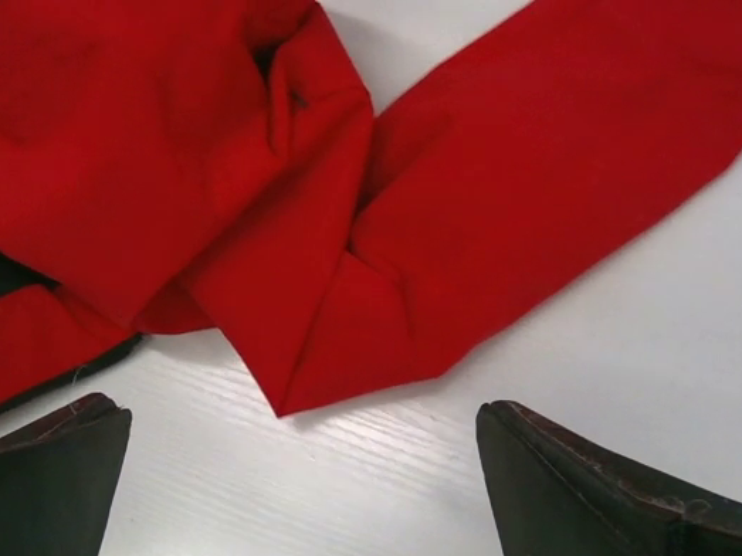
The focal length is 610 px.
distance from fingertips to the red cloth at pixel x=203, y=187 (millimeters) ... 158
